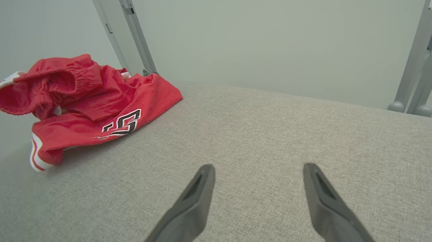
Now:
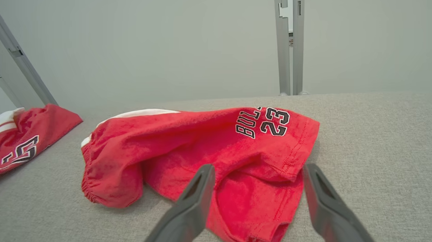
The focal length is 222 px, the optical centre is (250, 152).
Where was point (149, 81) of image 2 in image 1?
[245, 60]
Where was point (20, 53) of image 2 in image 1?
[132, 11]
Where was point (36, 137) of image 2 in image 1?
[138, 111]
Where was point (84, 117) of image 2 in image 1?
[184, 94]
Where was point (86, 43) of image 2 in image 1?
[193, 10]
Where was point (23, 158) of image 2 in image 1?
[122, 132]
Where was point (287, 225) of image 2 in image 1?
out of view
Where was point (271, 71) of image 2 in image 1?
[393, 73]
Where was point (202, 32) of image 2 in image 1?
[321, 13]
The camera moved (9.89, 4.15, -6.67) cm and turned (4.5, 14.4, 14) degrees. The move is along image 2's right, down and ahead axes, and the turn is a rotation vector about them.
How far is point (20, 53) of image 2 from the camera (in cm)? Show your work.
Same point in image 1: (132, 11)
Lens distortion: too large to triangulate
Depth by eye ≈ 81.0 cm
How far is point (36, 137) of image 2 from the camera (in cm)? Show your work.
Same point in image 1: (138, 111)
Lens distortion: too large to triangulate
Depth by eye ≈ 37.7 cm
